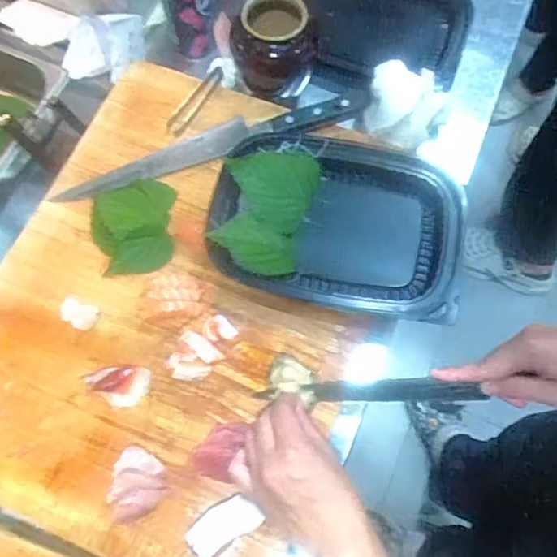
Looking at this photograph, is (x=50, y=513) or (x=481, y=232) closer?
(x=50, y=513)

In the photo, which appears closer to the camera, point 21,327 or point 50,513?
point 50,513

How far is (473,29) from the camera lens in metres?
0.68

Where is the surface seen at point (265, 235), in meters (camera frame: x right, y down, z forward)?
(-0.014, -0.044, 0.535)

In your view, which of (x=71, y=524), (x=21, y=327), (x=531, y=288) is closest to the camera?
(x=71, y=524)

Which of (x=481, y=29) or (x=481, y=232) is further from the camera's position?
(x=481, y=232)

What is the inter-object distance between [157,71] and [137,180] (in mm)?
158

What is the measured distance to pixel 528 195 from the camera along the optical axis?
4.670ft

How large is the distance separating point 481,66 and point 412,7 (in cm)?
12.2

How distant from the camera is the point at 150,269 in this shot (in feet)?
1.78

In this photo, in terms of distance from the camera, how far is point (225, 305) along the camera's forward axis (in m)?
0.53

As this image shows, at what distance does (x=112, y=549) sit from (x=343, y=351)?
269 mm

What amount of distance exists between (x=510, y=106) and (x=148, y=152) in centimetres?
129.5

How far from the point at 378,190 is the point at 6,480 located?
0.45m

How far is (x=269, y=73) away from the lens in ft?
1.93

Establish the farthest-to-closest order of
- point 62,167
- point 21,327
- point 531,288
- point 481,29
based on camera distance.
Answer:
1. point 531,288
2. point 481,29
3. point 62,167
4. point 21,327

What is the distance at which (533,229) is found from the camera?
1475 mm

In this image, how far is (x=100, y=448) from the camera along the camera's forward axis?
19.05 inches

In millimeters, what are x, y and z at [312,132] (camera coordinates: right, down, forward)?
(37, -159, 575)

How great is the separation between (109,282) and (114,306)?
0.083 feet

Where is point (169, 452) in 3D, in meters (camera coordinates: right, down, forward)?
(-0.100, 0.159, 0.482)

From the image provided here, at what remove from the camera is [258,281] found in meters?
0.52

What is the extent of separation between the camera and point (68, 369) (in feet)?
1.68
